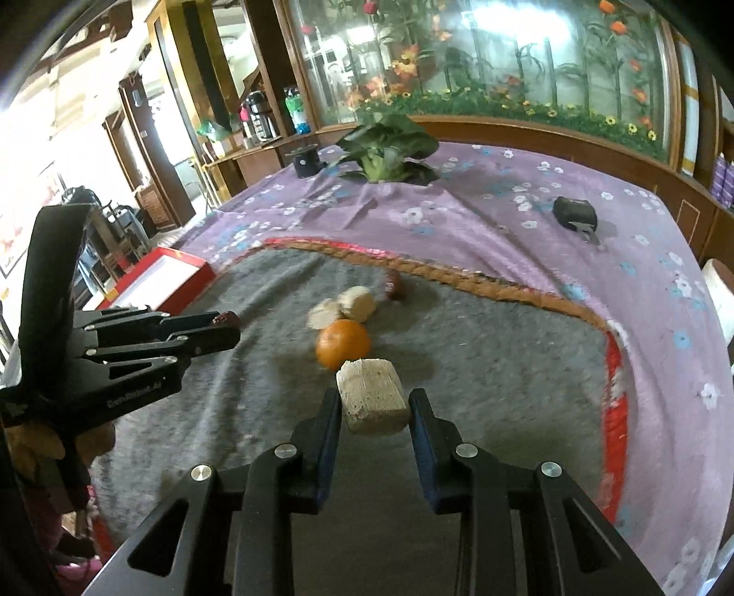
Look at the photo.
measured distance the pale block seen at column 373, row 401 to the spot at column 201, row 134 = 229.3 cm
depth difference (the spot at column 201, row 134 farther than the spot at column 417, row 517) = 130.8 cm
the pale block seen at column 373, row 401 camera range = 10.4 cm
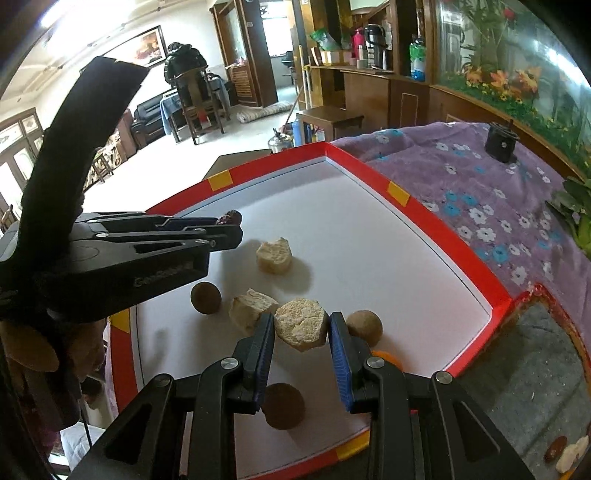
measured distance the spot at column 327, row 238 to the spot at column 306, row 88 = 205.8 cm
depth difference (the spot at column 342, row 260 farther than the spot at column 350, row 393) = 10.4 cm
the spot at column 306, row 88 camera range = 157.8 cm
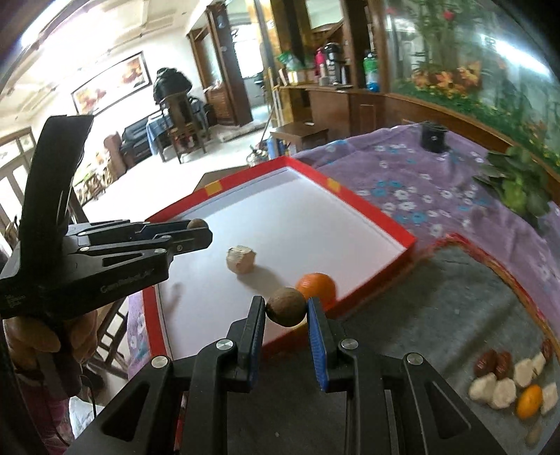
measured distance the grey mat seen at column 438, row 298 to the pale beige fruit seen at column 240, row 260 = 19.4 cm
the pale beige fruit seen at column 240, row 260 camera range = 19.9 cm
